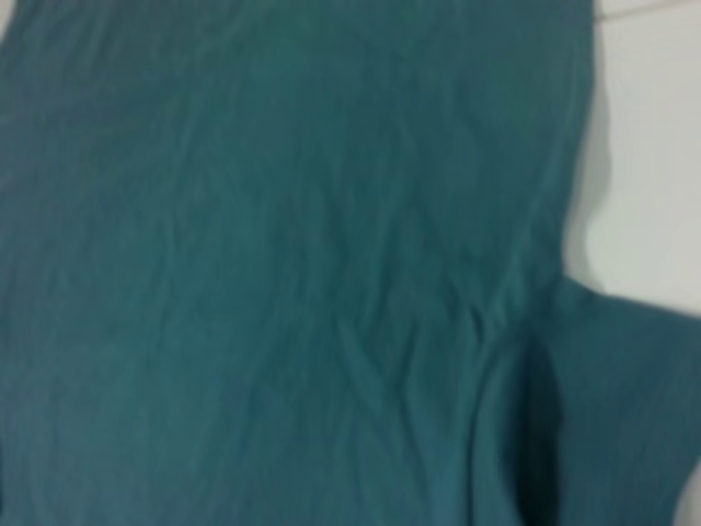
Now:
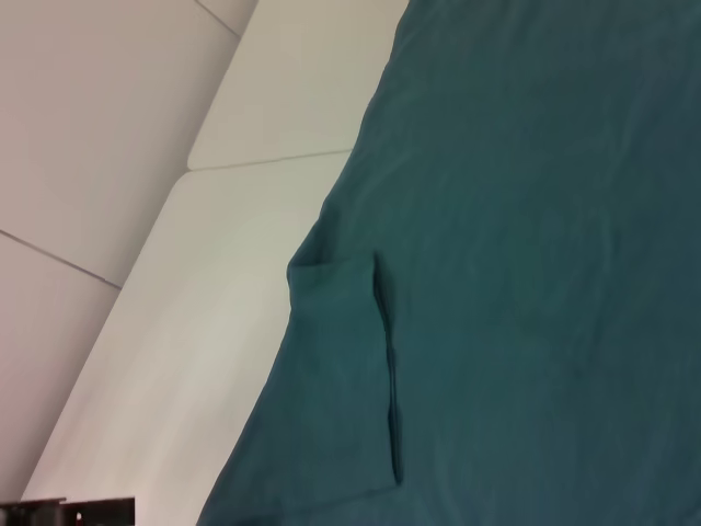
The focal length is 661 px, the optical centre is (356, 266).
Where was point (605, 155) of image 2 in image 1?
[170, 172]
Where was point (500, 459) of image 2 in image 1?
[87, 474]
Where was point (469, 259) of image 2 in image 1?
[60, 285]
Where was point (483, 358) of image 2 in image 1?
[73, 380]
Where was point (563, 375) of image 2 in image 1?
[139, 379]
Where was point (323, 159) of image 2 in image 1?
out of view
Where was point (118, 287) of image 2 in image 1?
out of view
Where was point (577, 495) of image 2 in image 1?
[150, 488]
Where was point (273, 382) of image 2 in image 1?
out of view
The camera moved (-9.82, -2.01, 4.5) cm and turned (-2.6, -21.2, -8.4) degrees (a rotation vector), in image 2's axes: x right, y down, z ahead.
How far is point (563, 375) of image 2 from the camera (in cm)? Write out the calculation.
Match in image 1: (139, 379)
Lens distortion: small
Corrected for the turn = (139, 379) rotated by (2.6, 21.2, 8.4) degrees = (380, 330)
Shift in x = 380 - 563 = -183 px
Pixels from centre = 380 - 356 = 24 px
Depth = (focal length * move right - pixels from centre * move ahead) / shift = (661 * (-9.82) - 24 * 4.5) / (-183) = (-6491.02 - 108) / (-183) = -6599.02 / (-183) = 36.1 cm
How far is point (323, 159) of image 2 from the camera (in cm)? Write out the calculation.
Match in image 1: out of view, so can't triangulate
Depth ~ 64.6 cm
